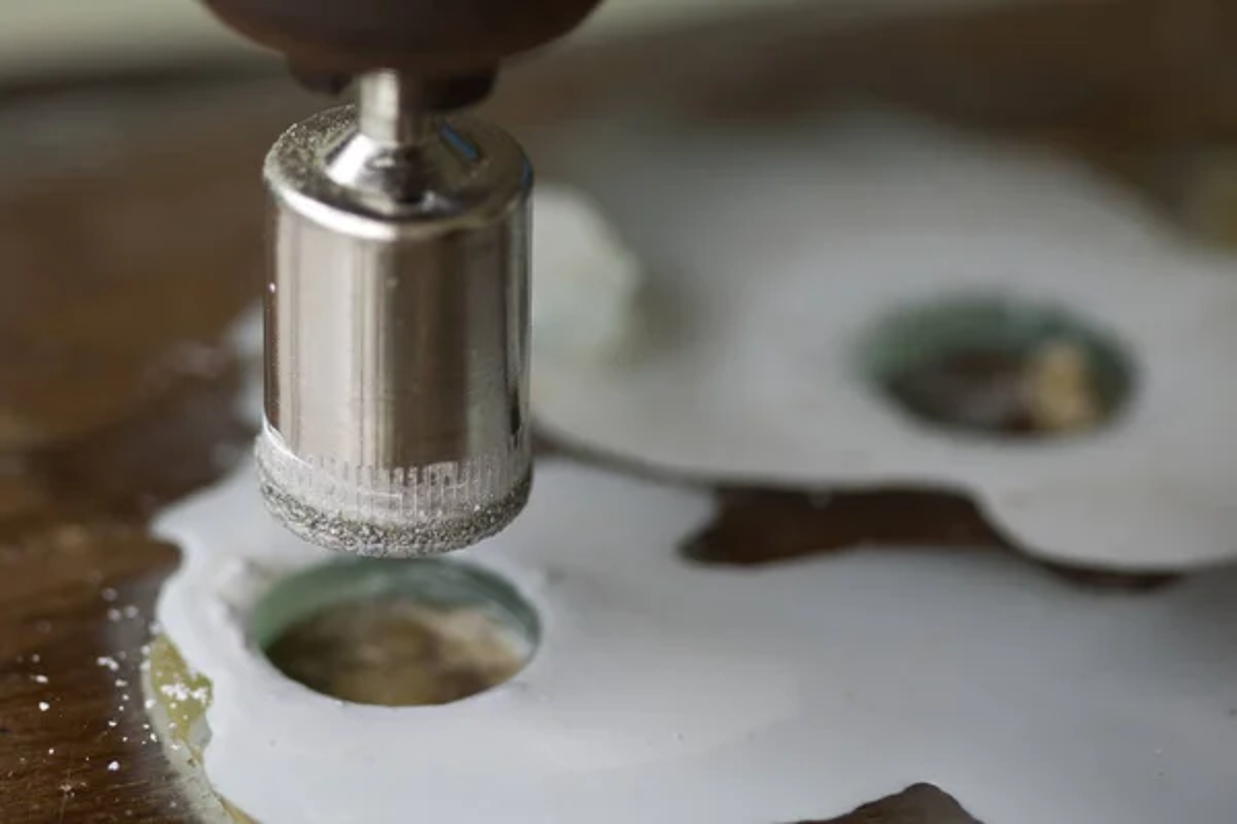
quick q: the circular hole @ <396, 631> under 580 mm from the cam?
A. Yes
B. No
A. Yes

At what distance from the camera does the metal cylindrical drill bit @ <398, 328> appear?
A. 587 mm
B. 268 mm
B. 268 mm

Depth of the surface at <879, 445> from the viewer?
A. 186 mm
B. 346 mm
B. 346 mm

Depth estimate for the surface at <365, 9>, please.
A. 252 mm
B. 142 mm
A. 252 mm

